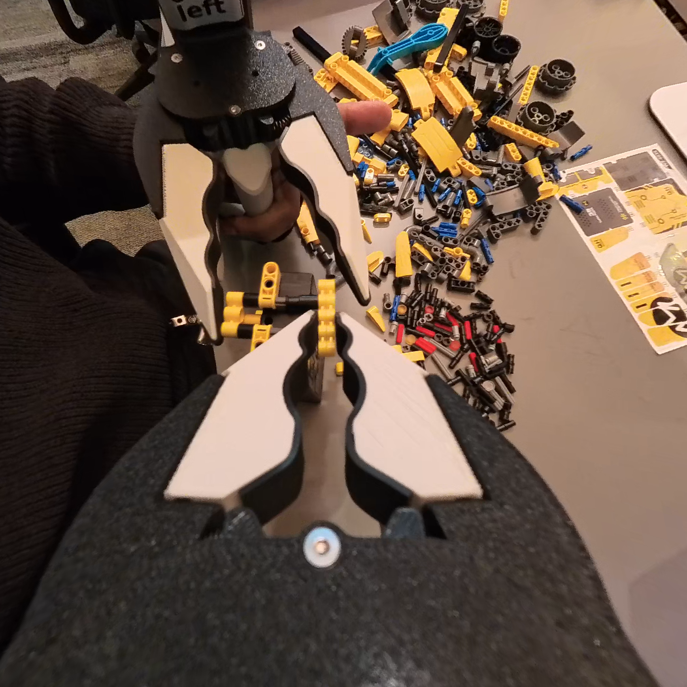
Between the surface at (592, 32) and the surface at (632, 362), the one more in the foreground is the surface at (632, 362).
Relative to the camera, the surface at (285, 332) sits at a depth of twelve centimetres.
The surface at (592, 32) lies at a distance from the surface at (394, 358) of about fifty-three centimetres.
The range from the camera to the surface at (558, 33) is thirty-eight centimetres.
